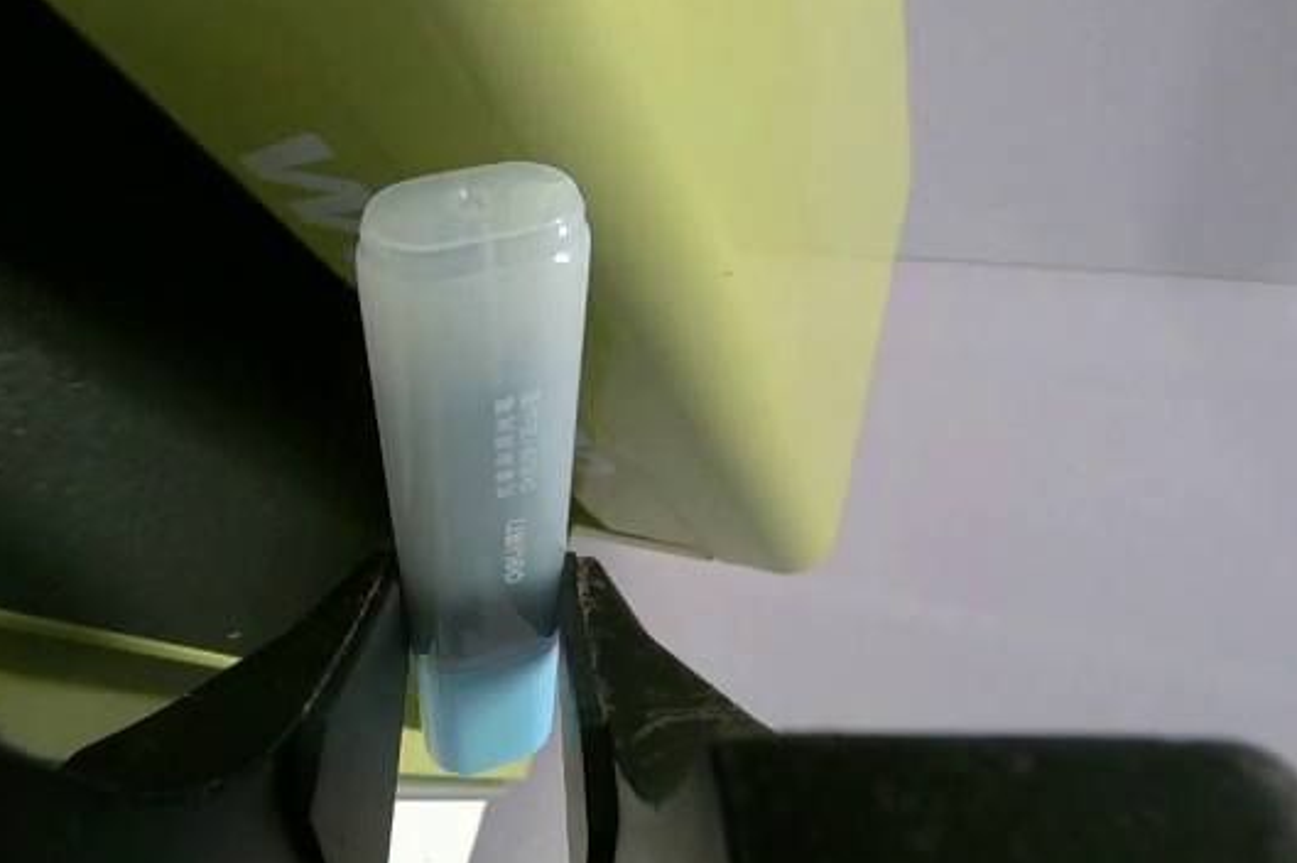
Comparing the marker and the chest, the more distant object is the chest.
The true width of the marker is 24 mm.
